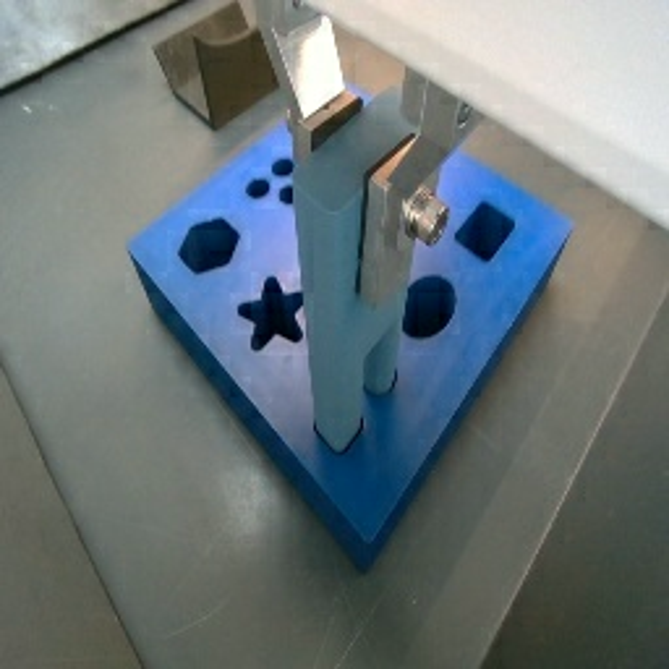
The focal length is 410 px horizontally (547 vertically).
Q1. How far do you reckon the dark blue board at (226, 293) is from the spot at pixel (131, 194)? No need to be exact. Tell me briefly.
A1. ~0.19 m

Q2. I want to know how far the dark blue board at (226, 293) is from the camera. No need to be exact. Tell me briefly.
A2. 0.27 m from the camera.

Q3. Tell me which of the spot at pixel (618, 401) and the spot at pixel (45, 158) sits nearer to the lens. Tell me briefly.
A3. The spot at pixel (618, 401), I think.

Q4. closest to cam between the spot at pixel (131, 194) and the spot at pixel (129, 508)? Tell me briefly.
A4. The spot at pixel (129, 508), by the look of it.

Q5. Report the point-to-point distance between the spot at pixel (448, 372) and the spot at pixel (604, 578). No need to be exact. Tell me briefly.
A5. ~0.12 m

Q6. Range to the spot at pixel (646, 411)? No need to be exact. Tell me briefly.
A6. The spot at pixel (646, 411) sits about 0.28 m away.

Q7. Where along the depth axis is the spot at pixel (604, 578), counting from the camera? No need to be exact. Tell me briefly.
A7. It's about 0.23 m away.

